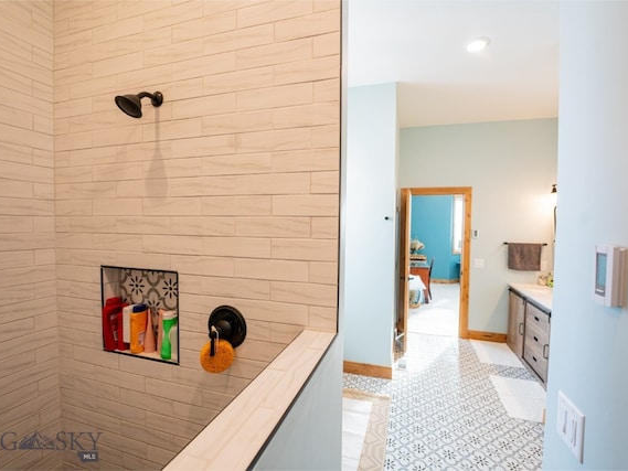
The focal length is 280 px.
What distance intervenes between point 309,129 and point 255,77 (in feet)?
1.04

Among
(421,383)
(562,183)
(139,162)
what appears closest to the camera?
(562,183)

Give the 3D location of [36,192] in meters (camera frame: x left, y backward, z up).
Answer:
(1.37, -1.43, 0.21)

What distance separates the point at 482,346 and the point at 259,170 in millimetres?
3984

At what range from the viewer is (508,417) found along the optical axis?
7.65 ft

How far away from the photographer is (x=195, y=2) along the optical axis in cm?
120

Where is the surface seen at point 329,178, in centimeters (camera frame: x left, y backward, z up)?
(-6, -105, 21)

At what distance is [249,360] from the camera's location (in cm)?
118

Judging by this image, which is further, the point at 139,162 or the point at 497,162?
the point at 497,162

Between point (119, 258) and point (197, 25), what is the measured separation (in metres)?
1.10

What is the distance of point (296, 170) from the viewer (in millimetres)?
1084

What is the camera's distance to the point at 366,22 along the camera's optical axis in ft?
6.41

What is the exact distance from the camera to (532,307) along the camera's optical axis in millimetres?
3052

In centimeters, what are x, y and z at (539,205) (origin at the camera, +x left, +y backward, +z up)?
(-303, -371, 40)

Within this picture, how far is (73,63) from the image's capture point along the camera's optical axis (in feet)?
4.68

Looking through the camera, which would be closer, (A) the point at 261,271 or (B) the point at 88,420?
(A) the point at 261,271

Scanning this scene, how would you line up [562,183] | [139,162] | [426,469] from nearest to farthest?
[562,183] < [139,162] < [426,469]

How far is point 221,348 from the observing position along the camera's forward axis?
3.58 ft

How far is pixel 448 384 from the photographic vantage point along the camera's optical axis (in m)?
2.82

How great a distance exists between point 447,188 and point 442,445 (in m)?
3.15

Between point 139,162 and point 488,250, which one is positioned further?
point 488,250

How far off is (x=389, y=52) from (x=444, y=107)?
1496mm

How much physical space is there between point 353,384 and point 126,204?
102 inches
